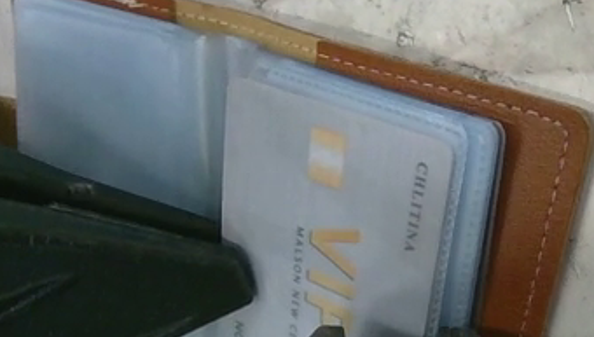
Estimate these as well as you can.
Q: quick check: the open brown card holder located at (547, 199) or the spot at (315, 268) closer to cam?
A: open brown card holder located at (547, 199)
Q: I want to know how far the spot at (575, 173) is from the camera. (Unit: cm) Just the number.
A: 12.4
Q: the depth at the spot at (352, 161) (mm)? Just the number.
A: 149
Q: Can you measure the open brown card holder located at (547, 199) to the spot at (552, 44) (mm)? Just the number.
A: 27
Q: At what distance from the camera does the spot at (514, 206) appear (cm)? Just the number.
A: 13.2
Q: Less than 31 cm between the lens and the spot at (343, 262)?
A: Yes.
